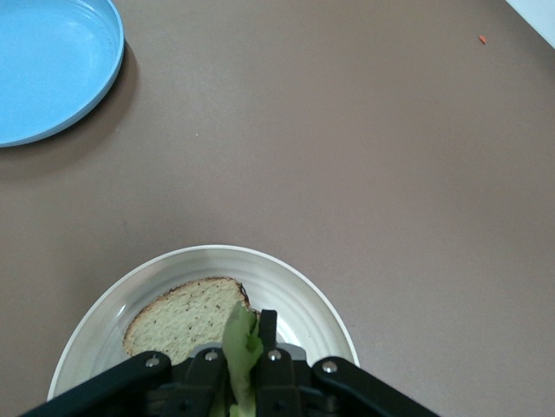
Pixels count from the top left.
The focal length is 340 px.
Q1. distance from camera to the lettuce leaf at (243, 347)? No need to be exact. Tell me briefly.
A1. The z-distance from the camera to the lettuce leaf at (243, 347) is 0.12 metres.

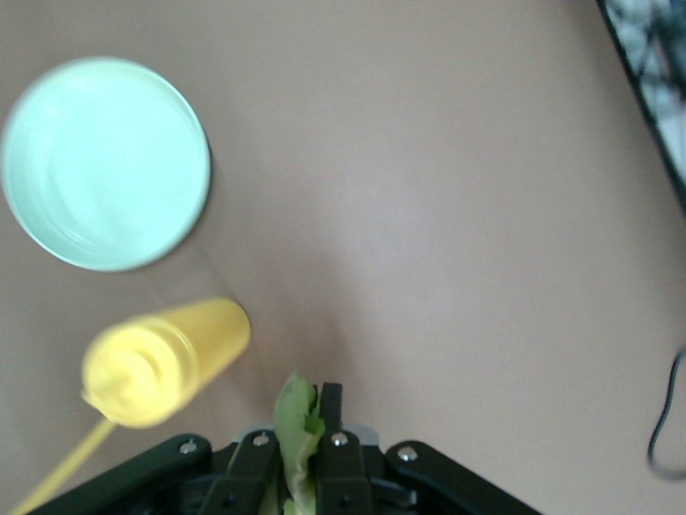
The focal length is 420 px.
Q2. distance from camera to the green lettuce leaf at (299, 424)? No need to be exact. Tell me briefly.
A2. The z-distance from the camera to the green lettuce leaf at (299, 424) is 0.13 metres.

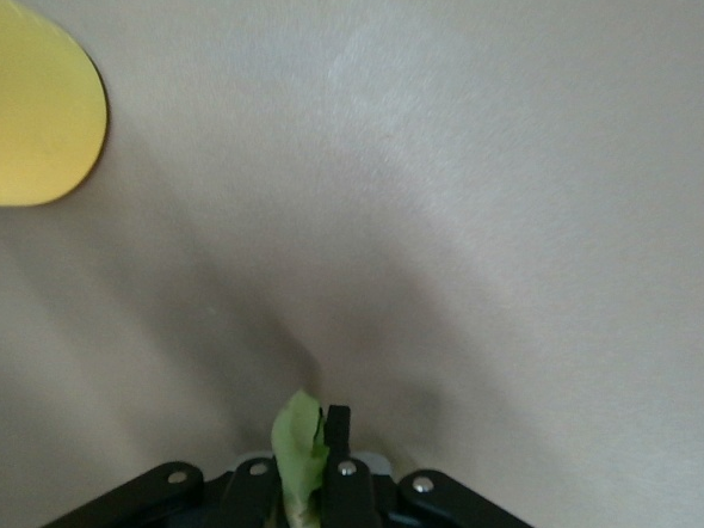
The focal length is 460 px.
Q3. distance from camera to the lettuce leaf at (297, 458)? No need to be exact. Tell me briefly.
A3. The z-distance from the camera to the lettuce leaf at (297, 458) is 0.12 metres.

